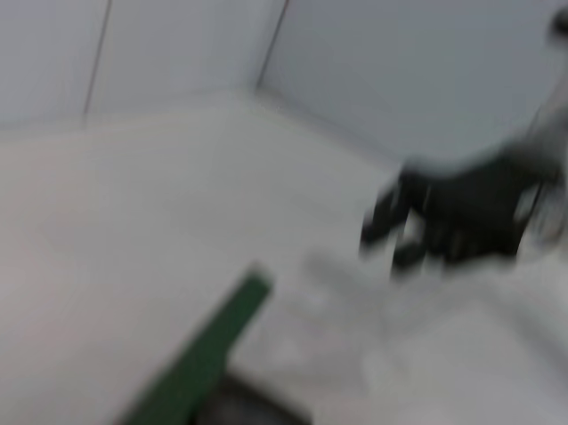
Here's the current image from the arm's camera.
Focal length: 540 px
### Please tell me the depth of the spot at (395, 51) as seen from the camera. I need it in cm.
It's about 88.2 cm away.

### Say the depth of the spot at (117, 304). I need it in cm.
The depth is 40.8 cm.

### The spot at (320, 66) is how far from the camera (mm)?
943 mm from the camera.

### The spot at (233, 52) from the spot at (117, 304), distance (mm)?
543 mm or so.

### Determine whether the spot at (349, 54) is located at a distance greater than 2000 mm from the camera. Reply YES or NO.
NO

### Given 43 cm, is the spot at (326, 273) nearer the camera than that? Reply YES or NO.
NO

